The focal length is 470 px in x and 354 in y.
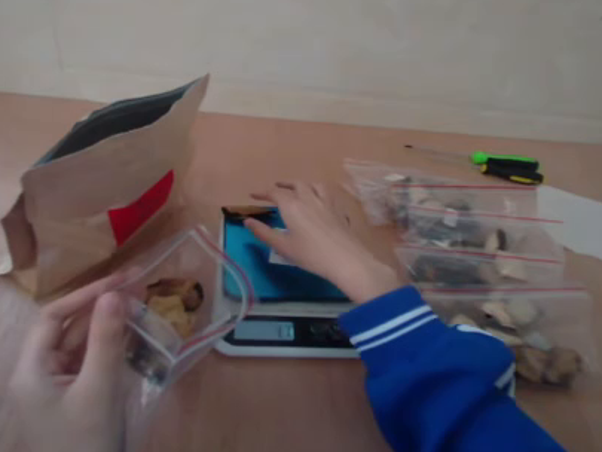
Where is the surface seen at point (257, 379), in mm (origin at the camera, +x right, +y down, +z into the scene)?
(-33, 146, 409)

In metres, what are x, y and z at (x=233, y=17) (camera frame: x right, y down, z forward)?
(-0.078, -0.316, 0.488)

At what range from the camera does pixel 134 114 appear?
27.4 cm

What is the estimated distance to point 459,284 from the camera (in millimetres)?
473

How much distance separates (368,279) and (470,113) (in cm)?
48.4

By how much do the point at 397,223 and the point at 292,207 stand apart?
0.160 meters

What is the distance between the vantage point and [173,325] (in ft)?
1.155

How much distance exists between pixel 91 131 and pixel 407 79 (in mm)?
476

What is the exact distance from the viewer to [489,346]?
33.9 cm

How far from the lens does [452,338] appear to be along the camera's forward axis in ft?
1.112

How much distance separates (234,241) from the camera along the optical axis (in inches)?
18.07

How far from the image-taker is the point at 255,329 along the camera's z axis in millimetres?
419

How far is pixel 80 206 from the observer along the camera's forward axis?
308 millimetres

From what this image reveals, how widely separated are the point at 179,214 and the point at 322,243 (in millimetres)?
192

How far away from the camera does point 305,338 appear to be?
0.430m

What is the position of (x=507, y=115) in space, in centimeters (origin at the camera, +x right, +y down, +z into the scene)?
(32.2, -22.4, 71.6)

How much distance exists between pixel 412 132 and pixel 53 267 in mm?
535
